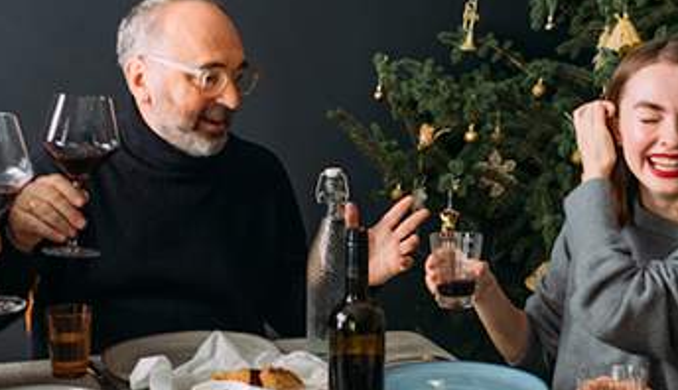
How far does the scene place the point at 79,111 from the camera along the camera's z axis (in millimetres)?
2220

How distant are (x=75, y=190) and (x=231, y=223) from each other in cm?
70

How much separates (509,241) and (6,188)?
6.40ft

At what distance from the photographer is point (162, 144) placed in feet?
9.39

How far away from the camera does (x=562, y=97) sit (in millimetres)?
3575

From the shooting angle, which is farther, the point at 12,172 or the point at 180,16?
the point at 180,16

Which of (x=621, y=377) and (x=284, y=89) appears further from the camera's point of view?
(x=284, y=89)

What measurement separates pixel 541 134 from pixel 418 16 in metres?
0.80

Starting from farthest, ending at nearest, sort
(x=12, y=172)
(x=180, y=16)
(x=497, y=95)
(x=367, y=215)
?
(x=367, y=215), (x=497, y=95), (x=180, y=16), (x=12, y=172)

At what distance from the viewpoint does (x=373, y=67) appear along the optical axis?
161 inches

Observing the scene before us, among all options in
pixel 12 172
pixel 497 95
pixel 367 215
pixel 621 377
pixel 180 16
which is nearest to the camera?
pixel 621 377

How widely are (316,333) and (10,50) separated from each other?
5.75 ft

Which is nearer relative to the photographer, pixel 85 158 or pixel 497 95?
pixel 85 158

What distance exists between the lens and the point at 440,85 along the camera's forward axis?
3.46 metres

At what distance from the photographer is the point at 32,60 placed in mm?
3755

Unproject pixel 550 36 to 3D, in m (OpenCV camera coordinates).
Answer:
(0.71, -0.53, 4.16)

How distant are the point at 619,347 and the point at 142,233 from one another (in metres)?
1.14

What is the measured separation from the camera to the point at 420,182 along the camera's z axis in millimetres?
3517

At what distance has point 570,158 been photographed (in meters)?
3.38

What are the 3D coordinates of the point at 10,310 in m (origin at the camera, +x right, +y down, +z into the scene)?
(-0.49, 0.17, 1.88)

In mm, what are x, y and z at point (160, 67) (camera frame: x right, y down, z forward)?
(-393, -281, 2808)

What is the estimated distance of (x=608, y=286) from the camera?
2099mm

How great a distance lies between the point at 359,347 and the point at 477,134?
1746 mm
